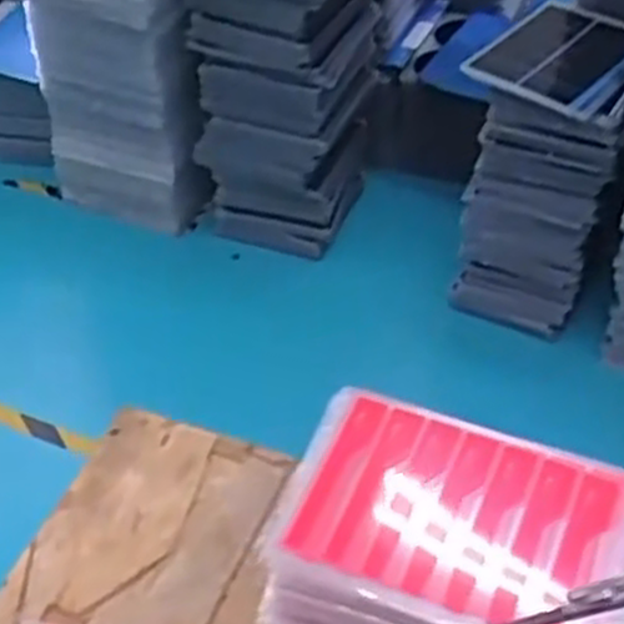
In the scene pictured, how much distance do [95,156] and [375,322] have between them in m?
0.750

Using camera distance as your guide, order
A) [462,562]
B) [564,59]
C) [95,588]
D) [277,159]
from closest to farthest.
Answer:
1. [462,562]
2. [95,588]
3. [564,59]
4. [277,159]

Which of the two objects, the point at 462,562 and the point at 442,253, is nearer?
the point at 462,562

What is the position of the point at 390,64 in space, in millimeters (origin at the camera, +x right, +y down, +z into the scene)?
(157, -510, 2082)

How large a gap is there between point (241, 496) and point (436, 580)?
239mm

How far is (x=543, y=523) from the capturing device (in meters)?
0.795

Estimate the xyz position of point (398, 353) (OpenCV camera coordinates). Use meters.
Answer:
(0.201, 0.099, 2.338)

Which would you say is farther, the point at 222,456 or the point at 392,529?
the point at 222,456

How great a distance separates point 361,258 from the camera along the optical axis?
2.231 m

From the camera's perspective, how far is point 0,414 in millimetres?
1735

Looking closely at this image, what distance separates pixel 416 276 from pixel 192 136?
0.621 m

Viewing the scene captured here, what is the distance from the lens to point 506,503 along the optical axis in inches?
31.77

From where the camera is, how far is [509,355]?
1.856 meters

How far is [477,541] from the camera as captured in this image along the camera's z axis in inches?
30.85

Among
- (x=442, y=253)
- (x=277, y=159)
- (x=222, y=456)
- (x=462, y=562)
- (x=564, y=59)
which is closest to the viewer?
(x=462, y=562)

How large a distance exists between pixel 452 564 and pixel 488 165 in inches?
41.29

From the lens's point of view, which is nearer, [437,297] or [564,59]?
[564,59]

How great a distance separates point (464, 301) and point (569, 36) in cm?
48.7

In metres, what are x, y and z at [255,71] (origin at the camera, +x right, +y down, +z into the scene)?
(-0.102, -0.424, 1.752)

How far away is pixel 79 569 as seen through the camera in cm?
88.2

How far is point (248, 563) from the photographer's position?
2.894 feet

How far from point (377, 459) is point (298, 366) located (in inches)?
61.68

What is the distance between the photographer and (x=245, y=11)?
1.677 m
